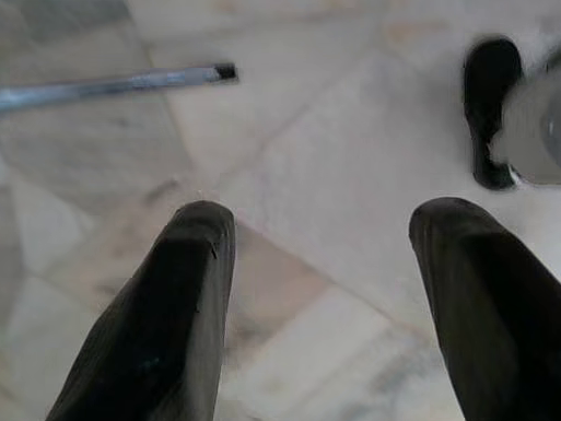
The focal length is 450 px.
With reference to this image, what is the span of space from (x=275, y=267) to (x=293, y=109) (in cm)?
24.2

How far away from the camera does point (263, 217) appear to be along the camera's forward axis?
2.193 ft

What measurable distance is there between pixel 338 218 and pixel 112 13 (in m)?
0.433

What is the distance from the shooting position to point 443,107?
0.581 m

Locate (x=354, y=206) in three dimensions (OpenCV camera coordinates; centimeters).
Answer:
(10.8, -0.7, 63.8)

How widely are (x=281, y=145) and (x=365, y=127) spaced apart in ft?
0.397

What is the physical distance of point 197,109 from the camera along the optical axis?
0.635 m

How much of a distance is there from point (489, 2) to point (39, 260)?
32.78 inches

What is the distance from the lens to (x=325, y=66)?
1.935ft

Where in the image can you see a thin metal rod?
[81,90]

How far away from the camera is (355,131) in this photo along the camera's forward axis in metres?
0.608

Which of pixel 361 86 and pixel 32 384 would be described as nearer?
pixel 361 86

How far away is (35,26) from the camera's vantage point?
0.652 metres

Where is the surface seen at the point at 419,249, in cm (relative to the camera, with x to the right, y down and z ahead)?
(3.2, 0.9, 10.1)

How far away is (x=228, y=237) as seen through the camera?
0.092m

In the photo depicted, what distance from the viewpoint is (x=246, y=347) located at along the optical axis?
74.8cm

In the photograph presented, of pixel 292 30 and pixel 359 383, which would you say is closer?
pixel 292 30

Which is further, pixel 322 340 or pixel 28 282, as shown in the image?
pixel 28 282
